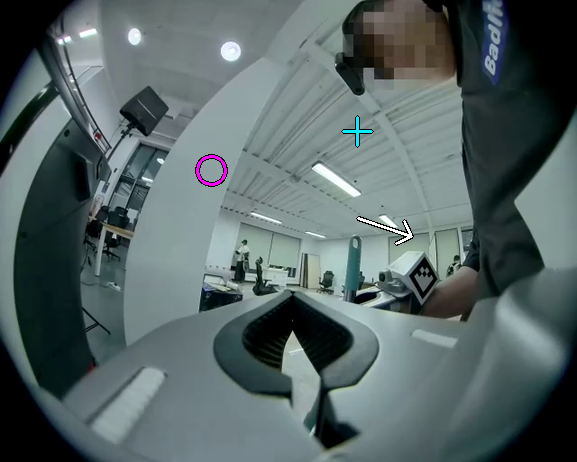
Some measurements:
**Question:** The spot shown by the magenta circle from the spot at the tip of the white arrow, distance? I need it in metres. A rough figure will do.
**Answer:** roughly 5.8 metres

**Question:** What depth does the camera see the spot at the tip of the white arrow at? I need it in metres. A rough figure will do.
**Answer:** roughly 3.9 metres

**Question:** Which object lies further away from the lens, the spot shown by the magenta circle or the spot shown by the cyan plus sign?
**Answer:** the spot shown by the cyan plus sign

